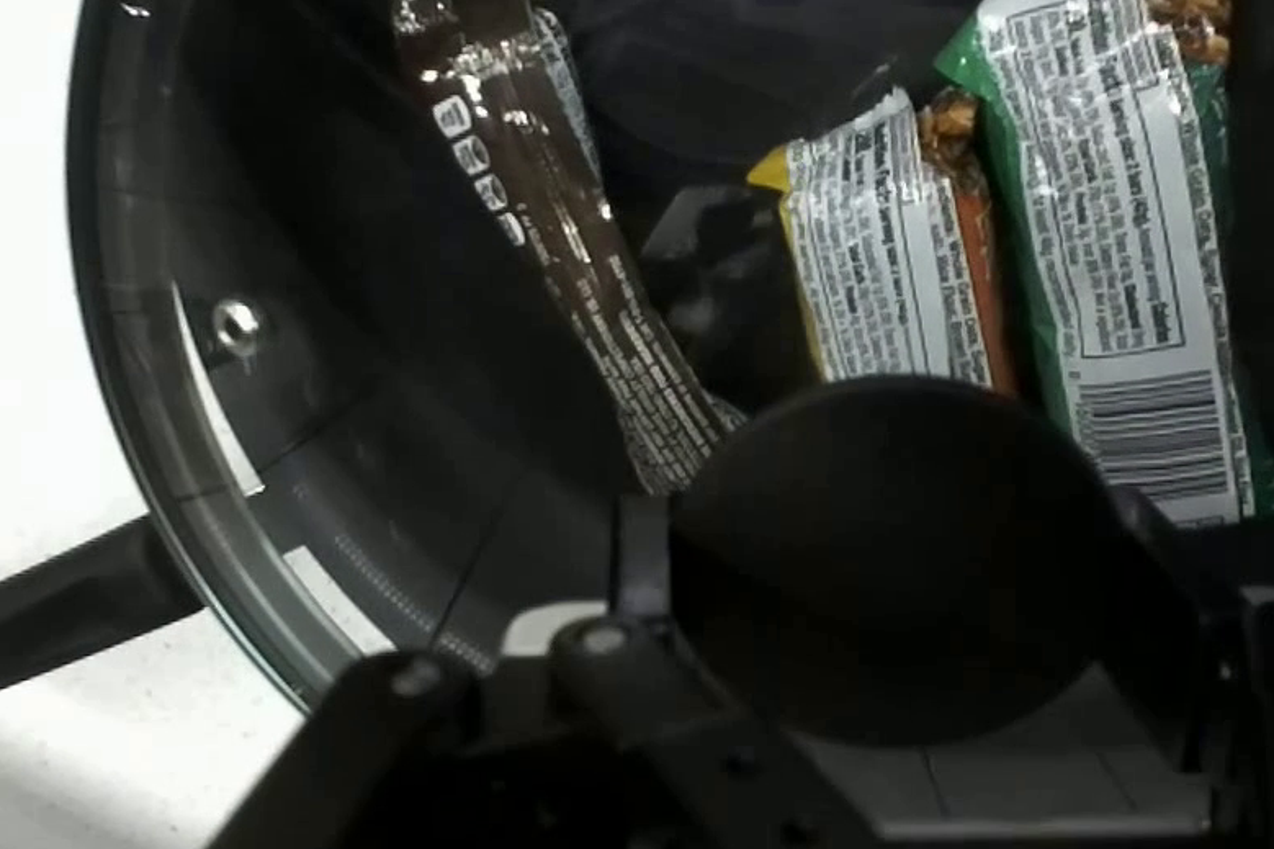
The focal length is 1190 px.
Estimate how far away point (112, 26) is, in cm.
20.4
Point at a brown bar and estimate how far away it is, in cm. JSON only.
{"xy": [584, 249], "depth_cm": 24.9}
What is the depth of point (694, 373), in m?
0.268
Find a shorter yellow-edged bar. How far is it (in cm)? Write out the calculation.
Location: (887, 249)
Endpoints: (795, 264), (993, 237)
Span in the image = sqrt((993 - 795)**2 + (264 - 237)**2) = 200 px
Real span ~ 3.9 cm
Distance from the camera = focal length * real span / span in the image = 1190 * 3.9 / 200 = 23.2 cm
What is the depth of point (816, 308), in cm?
24.9
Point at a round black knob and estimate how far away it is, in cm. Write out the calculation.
Location: (887, 552)
Endpoints: (793, 401), (1000, 725)
Span in the image = sqrt((1000 - 793)**2 + (725 - 401)**2) = 384 px
Real span ~ 5.1 cm
Distance from the camera = focal length * real span / span in the image = 1190 * 5.1 / 384 = 15.8 cm
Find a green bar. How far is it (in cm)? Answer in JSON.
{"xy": [1124, 202], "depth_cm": 22.2}
